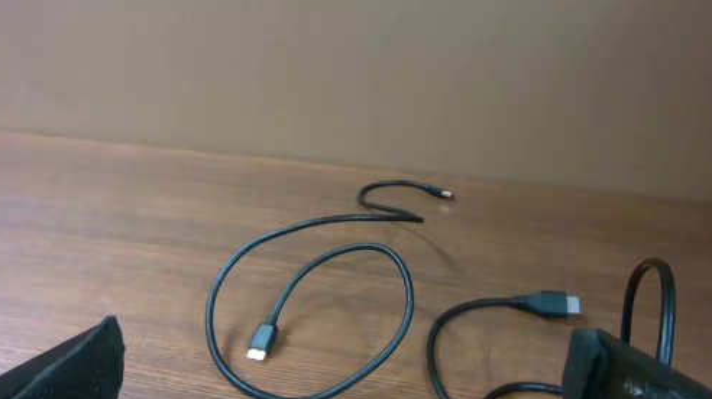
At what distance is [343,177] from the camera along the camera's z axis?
605mm

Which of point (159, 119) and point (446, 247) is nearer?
point (446, 247)

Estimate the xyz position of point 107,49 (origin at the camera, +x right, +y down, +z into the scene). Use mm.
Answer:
(-329, -199, 607)

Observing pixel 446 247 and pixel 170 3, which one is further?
pixel 170 3

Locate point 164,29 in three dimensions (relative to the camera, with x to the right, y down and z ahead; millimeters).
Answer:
(-246, -218, 587)

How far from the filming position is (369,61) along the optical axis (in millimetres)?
578

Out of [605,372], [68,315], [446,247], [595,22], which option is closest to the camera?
[605,372]

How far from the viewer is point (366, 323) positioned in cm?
37.3

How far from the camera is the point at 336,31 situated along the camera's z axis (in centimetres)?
56.5

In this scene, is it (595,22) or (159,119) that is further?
(159,119)

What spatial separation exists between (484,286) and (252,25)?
410 mm

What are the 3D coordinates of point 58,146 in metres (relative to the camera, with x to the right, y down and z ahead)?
(-0.408, -0.072, 0.632)

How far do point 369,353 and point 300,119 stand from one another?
1.194ft

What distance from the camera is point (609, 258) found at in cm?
47.5

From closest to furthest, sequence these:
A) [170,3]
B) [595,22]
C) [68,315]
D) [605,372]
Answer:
[605,372] → [68,315] → [595,22] → [170,3]

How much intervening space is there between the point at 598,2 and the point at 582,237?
0.874 ft

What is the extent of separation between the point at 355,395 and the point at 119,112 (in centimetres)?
53.3

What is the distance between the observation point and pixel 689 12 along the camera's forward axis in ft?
1.689

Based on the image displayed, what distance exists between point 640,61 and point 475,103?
0.194 metres

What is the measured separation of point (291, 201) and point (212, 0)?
0.270m

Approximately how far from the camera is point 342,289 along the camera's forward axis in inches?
16.01

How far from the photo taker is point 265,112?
2.047 ft

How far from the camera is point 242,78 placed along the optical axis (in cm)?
60.6
